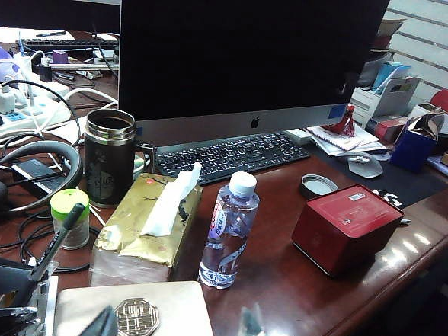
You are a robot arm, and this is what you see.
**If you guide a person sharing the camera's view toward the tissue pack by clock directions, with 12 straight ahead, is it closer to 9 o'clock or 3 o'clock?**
9 o'clock

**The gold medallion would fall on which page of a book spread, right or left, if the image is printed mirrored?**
Right

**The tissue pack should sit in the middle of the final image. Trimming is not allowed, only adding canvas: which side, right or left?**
Left

